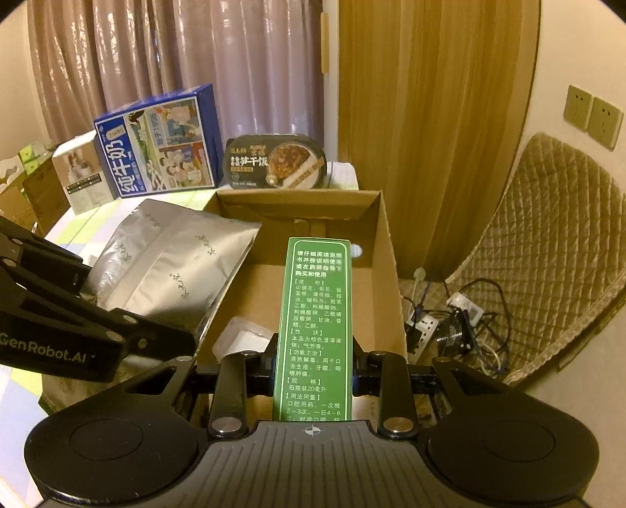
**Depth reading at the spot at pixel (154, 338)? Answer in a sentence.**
From the lens, the spot at pixel (154, 338) is about 125 mm away.

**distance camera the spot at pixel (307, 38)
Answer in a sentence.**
The spot at pixel (307, 38) appears at a camera distance of 1033 mm.

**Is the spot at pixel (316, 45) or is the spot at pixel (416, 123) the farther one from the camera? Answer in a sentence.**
Of the spot at pixel (316, 45) and the spot at pixel (416, 123), the more distant from the viewpoint is the spot at pixel (316, 45).

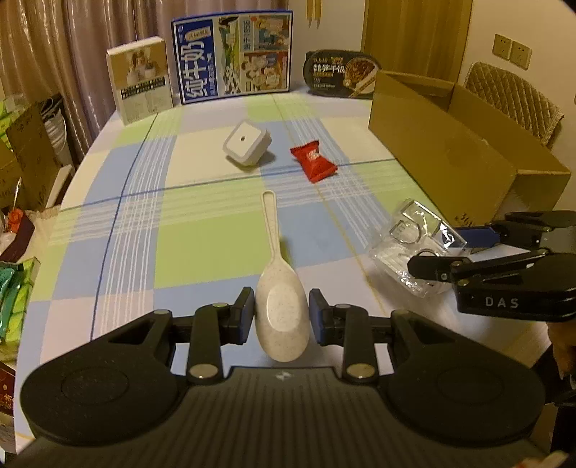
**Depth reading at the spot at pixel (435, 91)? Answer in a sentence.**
From the lens, the spot at pixel (435, 91) is about 447 mm away.

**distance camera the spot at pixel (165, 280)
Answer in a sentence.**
The spot at pixel (165, 280) appears at a camera distance of 257 mm.

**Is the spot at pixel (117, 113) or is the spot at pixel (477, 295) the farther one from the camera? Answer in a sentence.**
Of the spot at pixel (117, 113) and the spot at pixel (477, 295), the more distant from the viewpoint is the spot at pixel (117, 113).

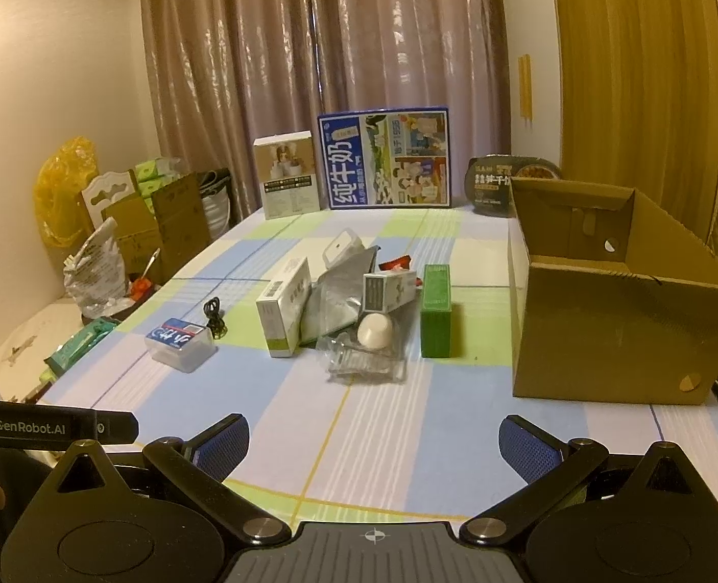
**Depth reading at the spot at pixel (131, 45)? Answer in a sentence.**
From the lens, the spot at pixel (131, 45) is about 1596 mm away.

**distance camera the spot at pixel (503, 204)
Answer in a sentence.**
The spot at pixel (503, 204) appears at a camera distance of 732 mm.

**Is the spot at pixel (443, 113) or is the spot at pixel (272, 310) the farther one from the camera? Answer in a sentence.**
Of the spot at pixel (443, 113) and the spot at pixel (272, 310), the more distant from the viewpoint is the spot at pixel (443, 113).

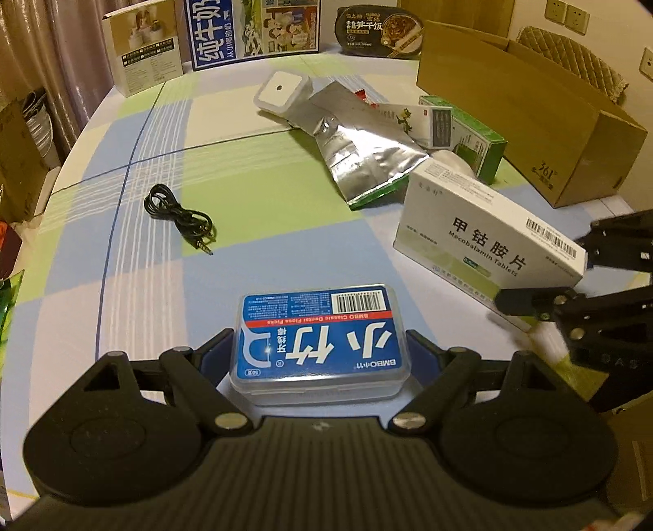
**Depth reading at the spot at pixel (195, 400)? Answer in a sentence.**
From the lens, the spot at pixel (195, 400) is about 66 mm away.

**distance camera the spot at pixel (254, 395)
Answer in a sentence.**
The spot at pixel (254, 395) appears at a camera distance of 132 mm.

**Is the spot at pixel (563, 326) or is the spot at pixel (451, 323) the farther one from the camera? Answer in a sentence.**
Of the spot at pixel (563, 326) and the spot at pixel (451, 323), the more distant from the viewpoint is the spot at pixel (451, 323).

